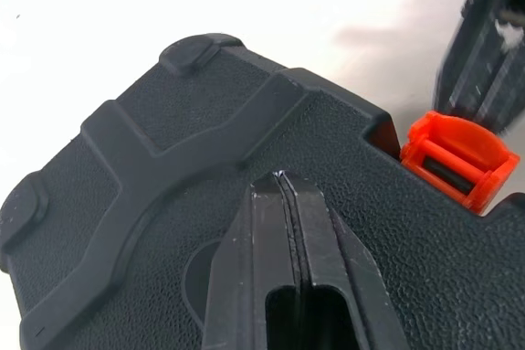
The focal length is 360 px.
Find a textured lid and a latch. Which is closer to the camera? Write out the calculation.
Textured lid: at (141, 174), depth ≈ 12.6 cm
Latch: at (461, 160), depth ≈ 10.4 cm
Compare the depths: 10.4 < 12.6
Answer: latch
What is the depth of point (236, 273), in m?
0.06
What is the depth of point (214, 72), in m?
0.14
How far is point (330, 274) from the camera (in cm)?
6.1
